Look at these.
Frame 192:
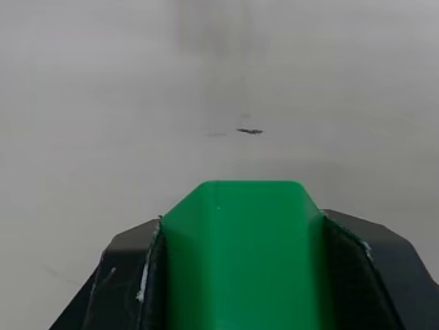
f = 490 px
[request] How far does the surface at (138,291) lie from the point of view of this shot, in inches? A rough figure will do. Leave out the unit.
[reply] 3
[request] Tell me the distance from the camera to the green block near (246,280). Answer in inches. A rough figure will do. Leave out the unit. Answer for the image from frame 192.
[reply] 3
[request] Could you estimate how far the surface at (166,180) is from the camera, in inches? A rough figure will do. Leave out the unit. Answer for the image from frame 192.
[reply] 5
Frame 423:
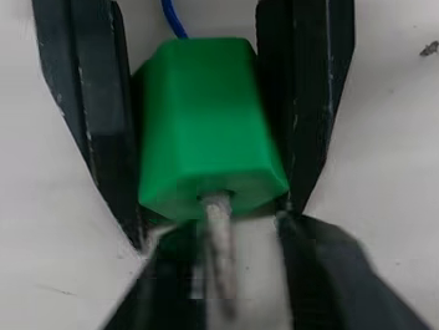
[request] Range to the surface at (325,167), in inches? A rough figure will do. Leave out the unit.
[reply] 5
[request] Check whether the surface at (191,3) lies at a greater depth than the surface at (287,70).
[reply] yes
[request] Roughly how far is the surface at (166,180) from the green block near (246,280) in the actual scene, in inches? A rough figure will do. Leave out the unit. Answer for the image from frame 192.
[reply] 2
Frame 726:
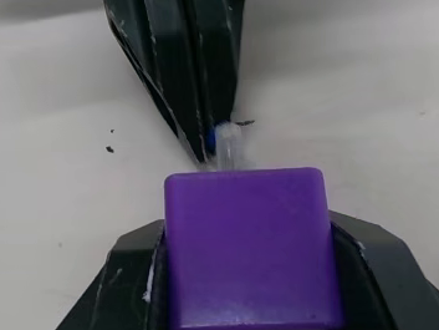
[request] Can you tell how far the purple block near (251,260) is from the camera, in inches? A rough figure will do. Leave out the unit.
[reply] 3
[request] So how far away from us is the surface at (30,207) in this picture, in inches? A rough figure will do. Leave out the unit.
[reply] 5
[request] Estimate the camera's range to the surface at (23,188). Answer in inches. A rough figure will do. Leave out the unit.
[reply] 5
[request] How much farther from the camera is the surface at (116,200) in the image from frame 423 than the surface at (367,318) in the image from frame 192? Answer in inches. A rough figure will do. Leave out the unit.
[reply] 1
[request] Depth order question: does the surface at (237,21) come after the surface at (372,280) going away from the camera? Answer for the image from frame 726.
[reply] yes
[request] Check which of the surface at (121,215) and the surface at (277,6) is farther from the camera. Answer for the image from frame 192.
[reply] surface at (277,6)
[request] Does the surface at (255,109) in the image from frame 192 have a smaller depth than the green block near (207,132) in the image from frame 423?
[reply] no
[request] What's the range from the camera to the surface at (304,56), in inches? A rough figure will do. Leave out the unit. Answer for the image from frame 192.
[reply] 6
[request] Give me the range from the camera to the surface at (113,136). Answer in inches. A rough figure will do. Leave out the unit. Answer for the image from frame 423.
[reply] 4
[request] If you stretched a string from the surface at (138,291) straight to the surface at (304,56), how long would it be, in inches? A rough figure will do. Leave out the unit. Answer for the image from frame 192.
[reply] 4
